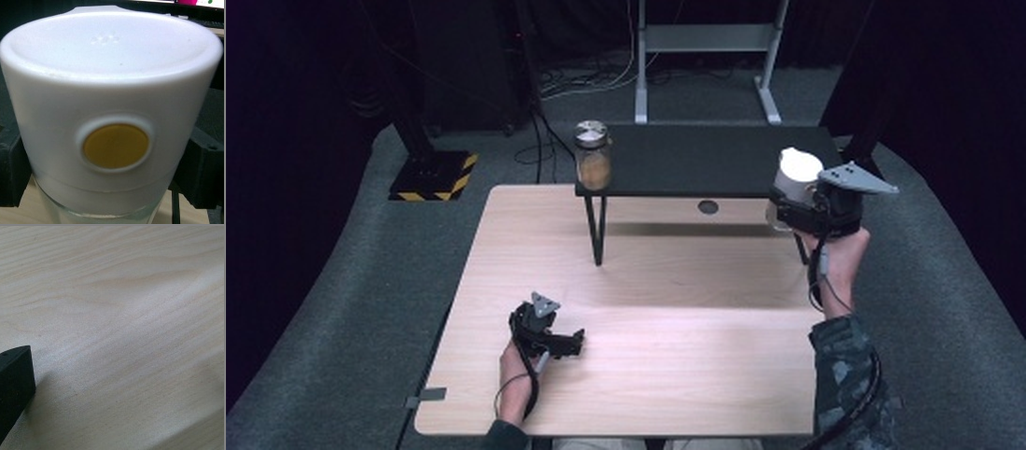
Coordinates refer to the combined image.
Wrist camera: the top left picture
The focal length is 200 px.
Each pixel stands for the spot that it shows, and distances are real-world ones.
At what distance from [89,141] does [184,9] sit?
190.3 cm

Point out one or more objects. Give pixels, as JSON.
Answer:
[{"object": "white-lidded glass jar", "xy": [110, 121]}]

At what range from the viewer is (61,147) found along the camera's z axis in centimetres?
5.5

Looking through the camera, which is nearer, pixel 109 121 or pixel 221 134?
pixel 109 121

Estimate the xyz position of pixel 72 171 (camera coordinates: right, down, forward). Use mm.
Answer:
(-12, 18, 59)

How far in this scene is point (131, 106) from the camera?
0.047m

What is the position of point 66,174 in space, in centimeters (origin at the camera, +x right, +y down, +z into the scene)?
(-1.4, 1.9, 6.1)

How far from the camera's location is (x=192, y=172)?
0.080 metres

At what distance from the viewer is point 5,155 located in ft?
0.209

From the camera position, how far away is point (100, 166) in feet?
0.188

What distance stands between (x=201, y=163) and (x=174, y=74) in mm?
42

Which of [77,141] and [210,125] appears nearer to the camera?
[77,141]

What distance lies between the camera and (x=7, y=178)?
0.065m

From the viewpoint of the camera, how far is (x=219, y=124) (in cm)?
24.3

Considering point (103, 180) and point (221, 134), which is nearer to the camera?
point (103, 180)

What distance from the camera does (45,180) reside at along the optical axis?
0.069 metres

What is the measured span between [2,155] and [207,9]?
1.872 metres
